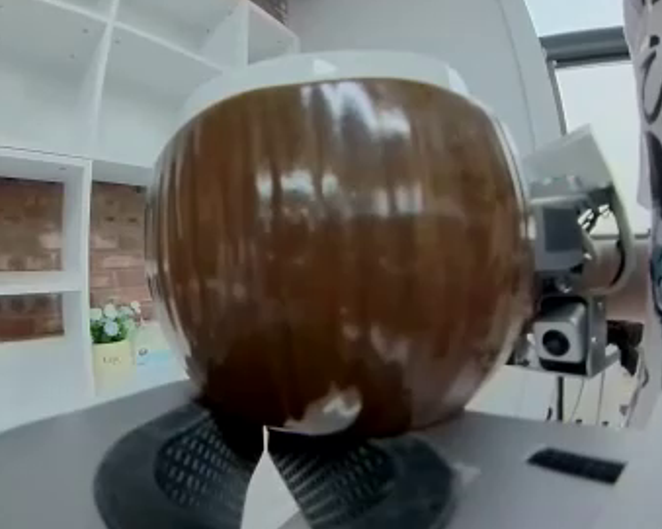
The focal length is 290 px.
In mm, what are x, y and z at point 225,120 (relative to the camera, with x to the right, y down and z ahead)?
(-23, -33, 58)

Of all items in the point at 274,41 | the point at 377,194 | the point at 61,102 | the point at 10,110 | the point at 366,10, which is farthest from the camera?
the point at 366,10

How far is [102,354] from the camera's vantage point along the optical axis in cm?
58.7

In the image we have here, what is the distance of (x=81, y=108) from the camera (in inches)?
18.18

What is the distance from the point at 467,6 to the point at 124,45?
1.313 metres

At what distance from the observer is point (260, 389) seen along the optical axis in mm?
71

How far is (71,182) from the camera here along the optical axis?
1.568 ft

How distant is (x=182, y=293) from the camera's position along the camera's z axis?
6.8 centimetres

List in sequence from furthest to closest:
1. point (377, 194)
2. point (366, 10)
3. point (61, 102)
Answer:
point (366, 10) > point (61, 102) > point (377, 194)

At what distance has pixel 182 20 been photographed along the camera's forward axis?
73.3cm

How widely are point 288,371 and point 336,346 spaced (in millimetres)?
13

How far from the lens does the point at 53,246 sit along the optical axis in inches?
22.81

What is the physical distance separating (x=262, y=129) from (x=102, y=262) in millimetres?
927

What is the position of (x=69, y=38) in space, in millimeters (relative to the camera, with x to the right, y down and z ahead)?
(-583, -522, 384)

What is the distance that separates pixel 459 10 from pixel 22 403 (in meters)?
1.882

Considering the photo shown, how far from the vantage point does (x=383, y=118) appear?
2.26 inches

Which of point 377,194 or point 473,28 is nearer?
point 377,194

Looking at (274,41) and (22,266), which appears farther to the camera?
(274,41)

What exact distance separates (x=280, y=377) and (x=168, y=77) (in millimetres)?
939

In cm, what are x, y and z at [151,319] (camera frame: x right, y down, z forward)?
(-58.9, 20.1, 87.1)

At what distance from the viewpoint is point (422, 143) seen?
5.9cm

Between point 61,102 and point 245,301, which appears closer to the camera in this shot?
point 245,301

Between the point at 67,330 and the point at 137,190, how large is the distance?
0.482 meters
